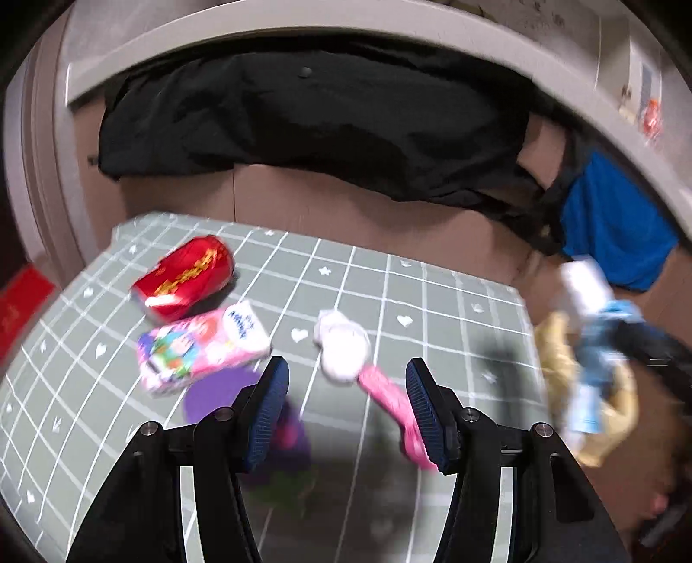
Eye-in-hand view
Find the real distance, not the image one, between point <338, 128> and point <147, 330>. [mm] No need to be exact. Digits only.
282
Where along the depth axis is point <147, 330>, counting from the camera? [mm] No need to be exact. Digits only.
208
What's the 3D distance point <521, 147> to point <210, 116>? [mm] No need to be exact. Digits only.
394
Which is nearer to the camera, would you say: point <278, 285> or point <338, 128>?
point <338, 128>
What distance is point <430, 131> from the camera at? [mm] No need to be exact. Digits only.
228
